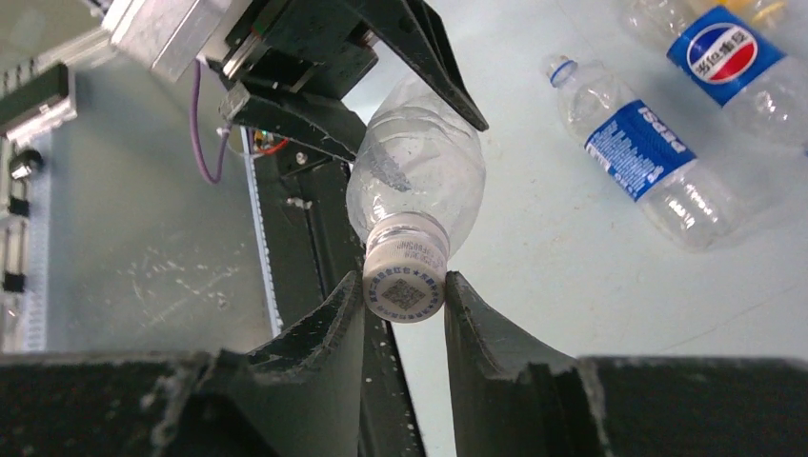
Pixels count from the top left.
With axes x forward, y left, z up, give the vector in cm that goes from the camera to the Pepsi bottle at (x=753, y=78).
[36.0, -30.7, 13.4]

